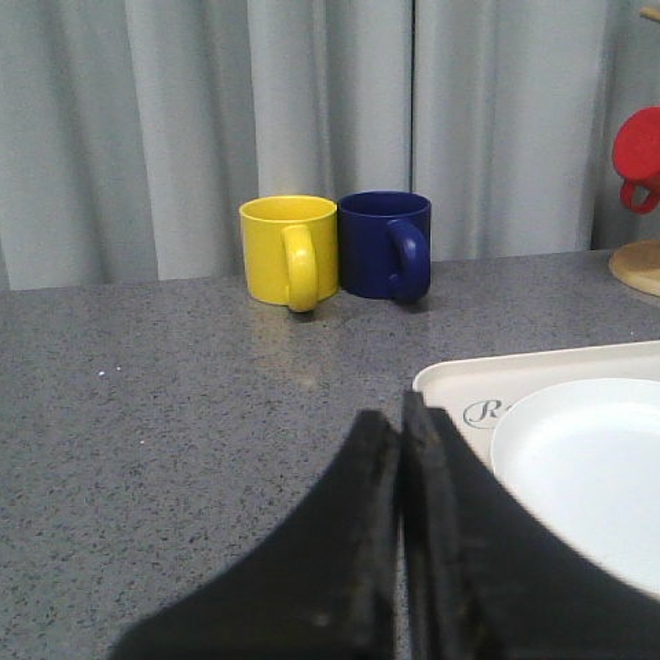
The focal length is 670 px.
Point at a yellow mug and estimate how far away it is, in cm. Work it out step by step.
Location: (289, 230)
Edges: (243, 254), (335, 252)
Size in pixels = √((335 - 243)² + (254 - 252)²) = 92 px
True size ≈ 8.4 cm
Depth = focal length × true size / size in pixels = 670 × 8.4 / 92 = 61.2 cm
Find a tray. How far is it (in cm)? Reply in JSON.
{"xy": [475, 391], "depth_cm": 47.5}
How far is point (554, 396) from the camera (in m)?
0.44
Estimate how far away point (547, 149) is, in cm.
69.1
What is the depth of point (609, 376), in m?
0.49
